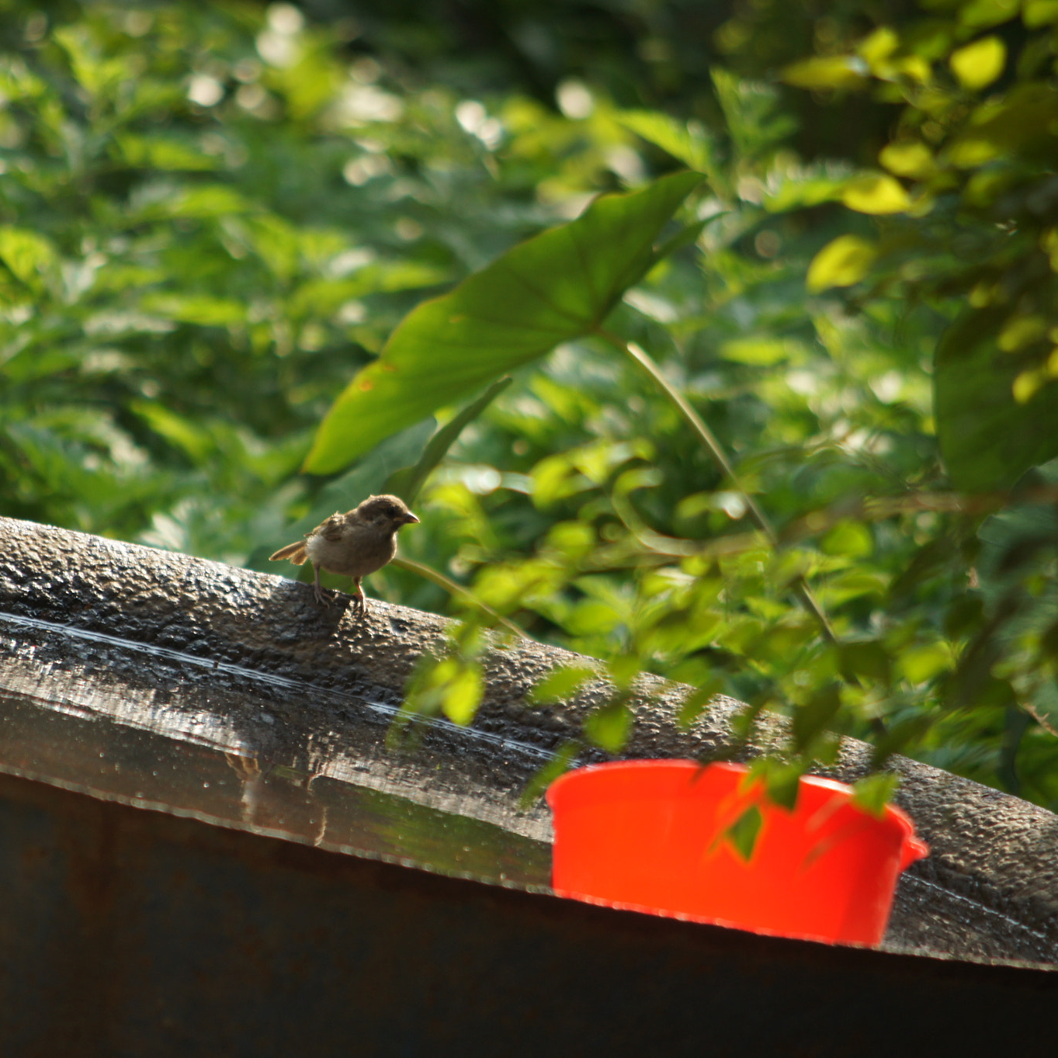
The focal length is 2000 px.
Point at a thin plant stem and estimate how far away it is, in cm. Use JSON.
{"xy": [723, 467], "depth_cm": 151.6}
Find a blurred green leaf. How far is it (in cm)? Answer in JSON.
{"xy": [995, 412], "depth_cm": 149.7}
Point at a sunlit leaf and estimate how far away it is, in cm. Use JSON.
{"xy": [504, 317], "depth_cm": 159.4}
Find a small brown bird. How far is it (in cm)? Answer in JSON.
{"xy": [352, 543], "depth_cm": 160.6}
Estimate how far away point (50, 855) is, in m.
1.06
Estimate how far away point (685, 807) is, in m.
1.32
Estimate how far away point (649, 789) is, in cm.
132.4
